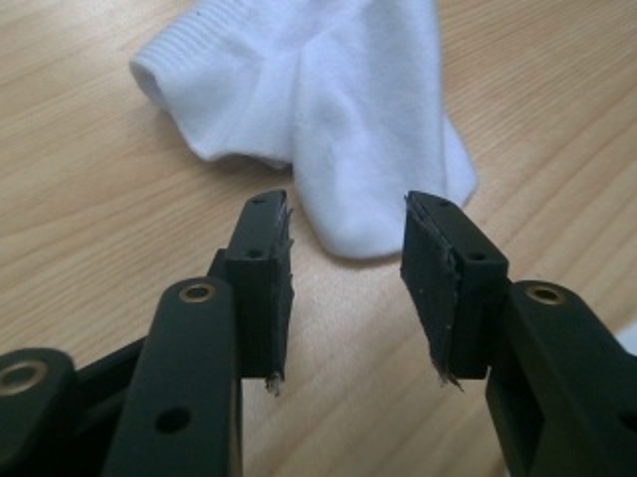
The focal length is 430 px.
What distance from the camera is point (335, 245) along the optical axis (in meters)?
0.141

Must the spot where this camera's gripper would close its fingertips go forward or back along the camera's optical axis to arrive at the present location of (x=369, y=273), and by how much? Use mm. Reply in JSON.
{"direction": "forward", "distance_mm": 33}

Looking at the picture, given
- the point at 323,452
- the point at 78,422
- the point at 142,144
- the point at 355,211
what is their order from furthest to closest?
the point at 142,144 → the point at 355,211 → the point at 323,452 → the point at 78,422

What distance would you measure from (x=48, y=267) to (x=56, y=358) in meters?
0.098

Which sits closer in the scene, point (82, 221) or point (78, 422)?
point (78, 422)

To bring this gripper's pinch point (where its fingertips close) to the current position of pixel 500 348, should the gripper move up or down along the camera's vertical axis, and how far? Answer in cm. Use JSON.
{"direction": "down", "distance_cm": 1.8}

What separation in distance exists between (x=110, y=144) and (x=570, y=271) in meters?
0.173

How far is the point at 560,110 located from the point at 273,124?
0.395 feet

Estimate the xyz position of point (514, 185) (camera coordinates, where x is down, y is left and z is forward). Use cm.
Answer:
(-2.0, -7.3, 16.1)

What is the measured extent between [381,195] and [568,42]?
5.16 inches

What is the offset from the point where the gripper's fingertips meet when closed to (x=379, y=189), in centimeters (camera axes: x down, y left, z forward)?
(-1.8, -1.0, 3.4)

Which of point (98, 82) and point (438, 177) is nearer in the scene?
point (438, 177)

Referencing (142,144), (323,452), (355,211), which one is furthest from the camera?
(142,144)

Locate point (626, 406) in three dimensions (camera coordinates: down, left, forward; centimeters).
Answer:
(2.1, -3.8, 5.2)

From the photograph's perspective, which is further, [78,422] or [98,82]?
[98,82]

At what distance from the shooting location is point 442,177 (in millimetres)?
147

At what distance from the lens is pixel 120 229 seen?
0.149 meters

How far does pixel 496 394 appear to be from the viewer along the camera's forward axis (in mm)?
77

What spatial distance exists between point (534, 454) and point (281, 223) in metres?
0.063

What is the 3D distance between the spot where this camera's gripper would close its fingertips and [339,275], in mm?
34

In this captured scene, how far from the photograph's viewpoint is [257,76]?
0.511 ft

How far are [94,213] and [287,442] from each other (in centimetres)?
10.1

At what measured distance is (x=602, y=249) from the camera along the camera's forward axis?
0.150 metres

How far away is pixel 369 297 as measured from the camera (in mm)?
141

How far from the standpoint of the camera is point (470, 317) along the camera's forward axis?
8.0 cm

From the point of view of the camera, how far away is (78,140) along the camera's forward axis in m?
0.166

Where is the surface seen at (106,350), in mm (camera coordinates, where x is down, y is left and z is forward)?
(34, 65, 131)
